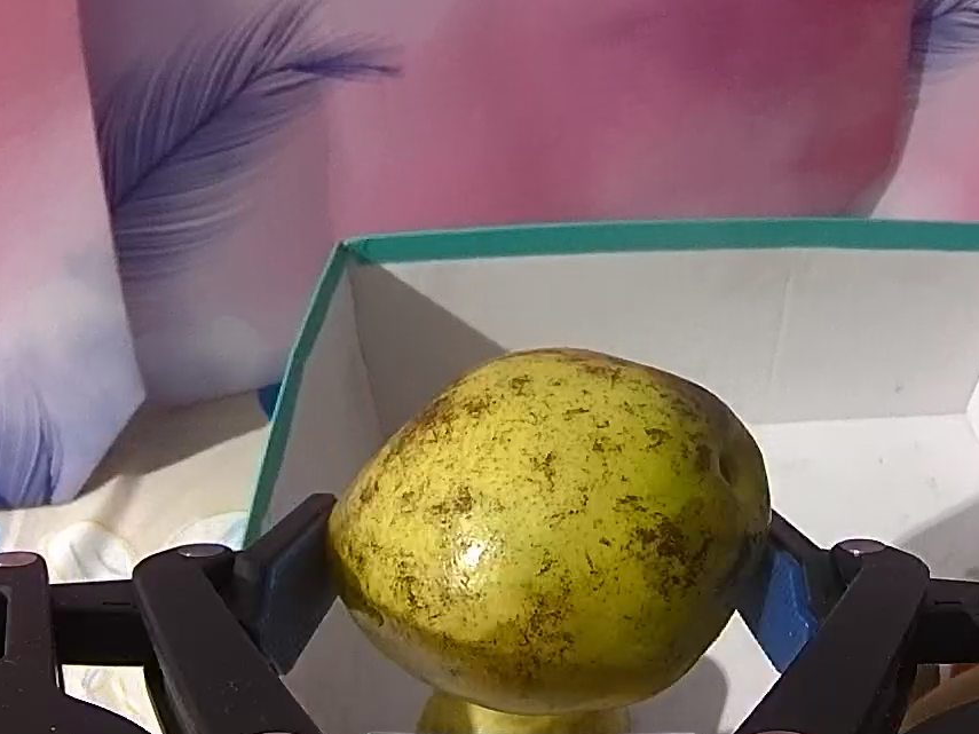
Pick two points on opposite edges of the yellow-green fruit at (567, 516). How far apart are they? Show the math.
True span ≈ 5.3 cm
Endpoints: (433, 686), (678, 379)
Apparent span = √((678 − 433)² + (686 − 379)²) = 393 px
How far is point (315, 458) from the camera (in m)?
0.271
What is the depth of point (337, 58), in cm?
33.8
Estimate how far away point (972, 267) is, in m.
0.315
